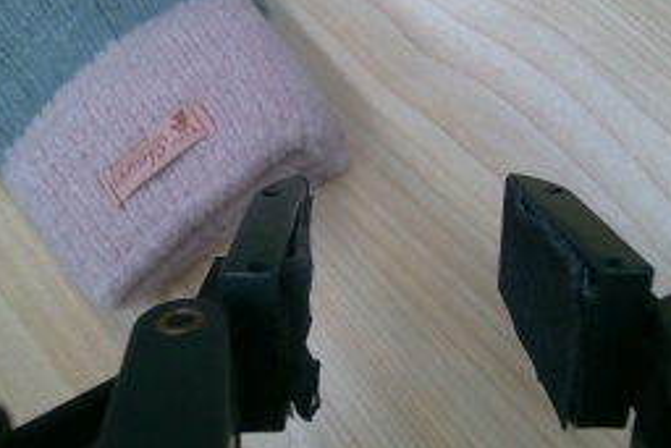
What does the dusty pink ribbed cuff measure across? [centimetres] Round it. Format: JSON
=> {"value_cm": 8}
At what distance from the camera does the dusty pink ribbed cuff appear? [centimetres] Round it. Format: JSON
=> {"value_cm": 15}
